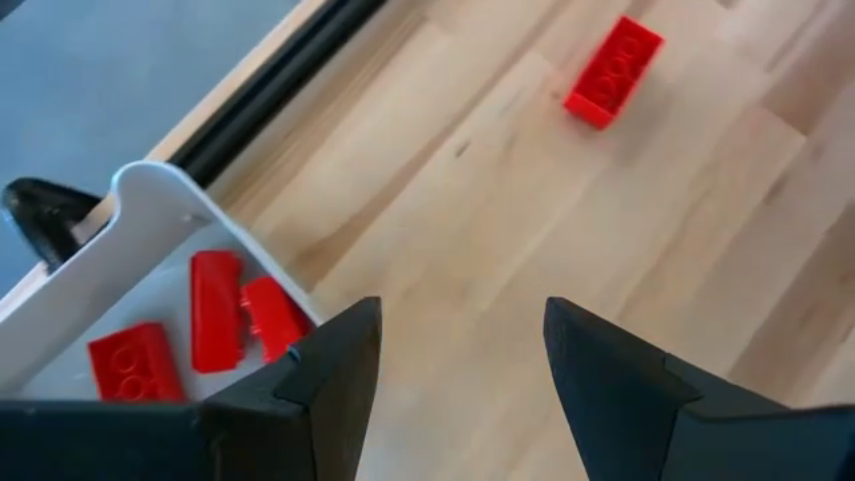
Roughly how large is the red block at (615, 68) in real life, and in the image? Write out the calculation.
True size ≈ 6.8 cm
Endpoints: (584, 119), (642, 26)
Size in the image = sqrt((642 - 584)^2 + (119 - 26)^2) = 110 px
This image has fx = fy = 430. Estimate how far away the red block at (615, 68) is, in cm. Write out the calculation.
Distance = focal length * true size / size in the image = 430 * 6.8 / 110 = 26.6 cm
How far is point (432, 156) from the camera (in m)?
0.28
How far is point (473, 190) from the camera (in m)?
0.28
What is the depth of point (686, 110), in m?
0.29
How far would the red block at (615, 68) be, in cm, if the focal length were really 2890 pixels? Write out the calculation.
Distance = focal length * true size / size in the image = 2890 * 6.8 / 110 = 178.7 cm
